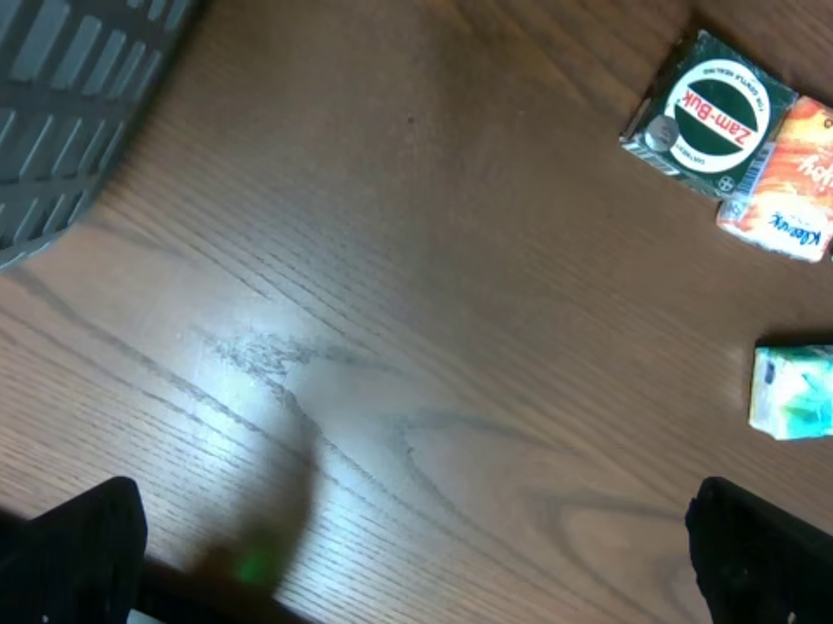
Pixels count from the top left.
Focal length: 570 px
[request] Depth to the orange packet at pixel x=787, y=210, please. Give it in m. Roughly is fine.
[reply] I'd say 0.29 metres.
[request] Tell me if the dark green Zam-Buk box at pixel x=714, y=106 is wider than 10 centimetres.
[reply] No.
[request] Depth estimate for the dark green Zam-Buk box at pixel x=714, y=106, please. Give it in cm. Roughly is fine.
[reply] Depth: 29 centimetres.
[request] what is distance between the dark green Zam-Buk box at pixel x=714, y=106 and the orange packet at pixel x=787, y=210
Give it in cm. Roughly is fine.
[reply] approx 7 centimetres
